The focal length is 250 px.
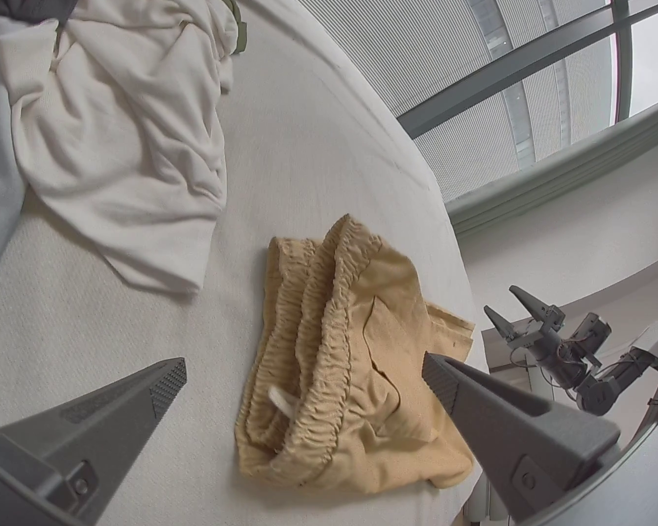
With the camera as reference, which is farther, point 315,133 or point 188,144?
point 315,133

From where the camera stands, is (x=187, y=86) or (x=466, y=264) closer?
(x=187, y=86)

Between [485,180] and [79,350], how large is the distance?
201.9 cm

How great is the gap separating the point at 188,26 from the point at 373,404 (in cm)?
26.6

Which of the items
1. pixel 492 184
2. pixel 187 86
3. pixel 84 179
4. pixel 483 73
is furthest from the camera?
pixel 492 184

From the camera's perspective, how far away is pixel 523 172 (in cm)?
144.1

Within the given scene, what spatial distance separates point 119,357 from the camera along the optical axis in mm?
86

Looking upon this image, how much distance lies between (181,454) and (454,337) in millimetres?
397

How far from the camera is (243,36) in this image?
0.209 metres

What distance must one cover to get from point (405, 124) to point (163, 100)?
1464 mm

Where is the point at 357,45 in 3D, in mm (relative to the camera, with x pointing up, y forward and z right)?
(980, 912, 160)

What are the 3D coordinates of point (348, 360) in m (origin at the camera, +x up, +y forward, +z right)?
(-0.054, 0.138, 0.011)

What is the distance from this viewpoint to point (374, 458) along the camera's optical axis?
6.72 inches

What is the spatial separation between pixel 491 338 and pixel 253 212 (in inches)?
91.09

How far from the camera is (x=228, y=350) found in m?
0.134

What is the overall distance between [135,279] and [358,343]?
137 mm

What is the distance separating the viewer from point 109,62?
0.074 meters

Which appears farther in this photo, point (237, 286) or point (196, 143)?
point (237, 286)

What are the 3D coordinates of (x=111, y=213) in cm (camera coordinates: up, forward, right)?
(2.1, 9.2, -10.1)

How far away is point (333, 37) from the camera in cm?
87.0

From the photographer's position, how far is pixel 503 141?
1.297 metres

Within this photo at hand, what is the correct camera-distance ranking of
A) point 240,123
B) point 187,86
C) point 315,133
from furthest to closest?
point 315,133 > point 240,123 > point 187,86

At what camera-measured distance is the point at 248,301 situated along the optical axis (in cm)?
15.6
